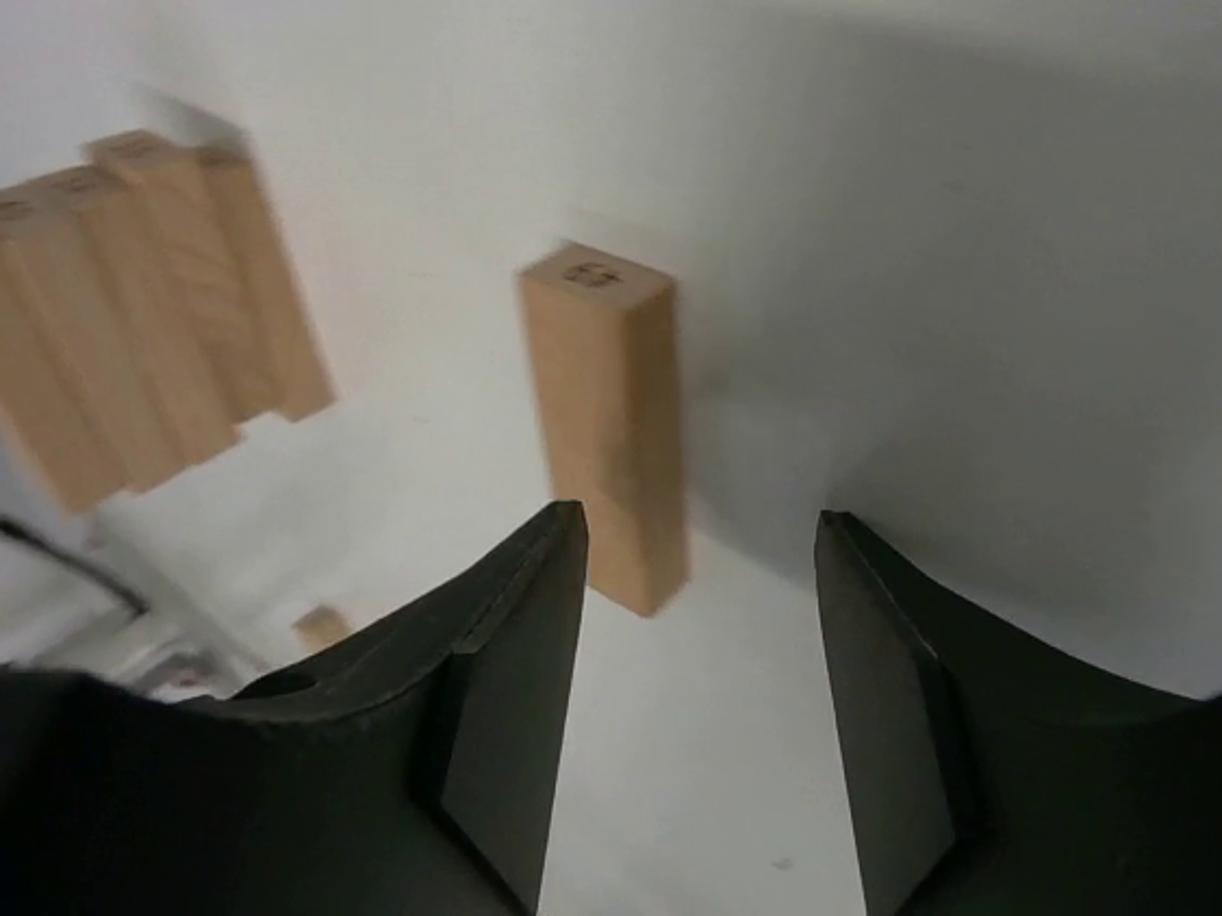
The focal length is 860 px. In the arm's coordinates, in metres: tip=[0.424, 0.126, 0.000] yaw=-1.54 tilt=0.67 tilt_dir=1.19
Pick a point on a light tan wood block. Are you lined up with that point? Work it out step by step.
Light tan wood block: pixel (51, 428)
Spot straight below the gripper: (741, 486)
Offset right in the image ≈ -0.152 m
Offset up in the image ≈ -0.014 m, after correcting for the viewing angle (in raw pixels, the point is above the landing spot)
Image right, in the arm's axes = (cos(yaw), sin(yaw)) = (cos(-1.54), sin(-1.54)) = (0.031, -1.000)
Image up, in the arm's axes = (-sin(yaw), cos(yaw)) = (1.000, 0.031)
Move = offset right · image right + offset up · image up = -0.152 · (0.031, -1.000) + (-0.014) · (1.000, 0.031) = (-0.019, 0.152) m
New position = tip + move = (0.424, 0.126) + (-0.019, 0.152) = (0.405, 0.278) m
Distance to move = √((-0.019)² + 0.152²) = 0.153 m
Lined up (within 0.02 m)? 0.153 ≥ 0.02, so no
